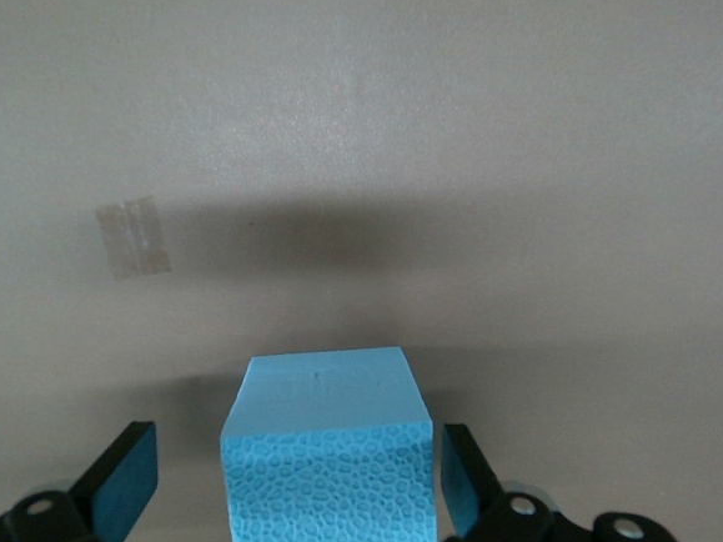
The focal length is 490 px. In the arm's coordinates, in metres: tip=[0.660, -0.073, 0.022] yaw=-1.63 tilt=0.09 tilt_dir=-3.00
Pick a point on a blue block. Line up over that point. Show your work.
Blue block: at (329, 431)
Going straight down, the gripper lands at: (300, 433)
Error right in the image ≈ 0.010 m
Error up in the image ≈ 0.016 m
Image right, in the arm's axes = (cos(yaw), sin(yaw)) = (cos(-1.63), sin(-1.63)) = (-0.059, -0.998)
Image up, in the arm's axes = (-sin(yaw), cos(yaw)) = (0.998, -0.059)
Move = error right * image right + error up * image up = 0.010 * (-0.059, -0.998) + 0.016 * (0.998, -0.059) = (0.015, -0.011) m
New position = tip + move = (0.660, -0.073) + (0.015, -0.011) = (0.675, -0.084) m
Distance to move = sqrt(0.015^2 + (-0.011)^2) = 0.019 m
Already lined up (within 0.02 m)? 0.019 < 0.02, so yes
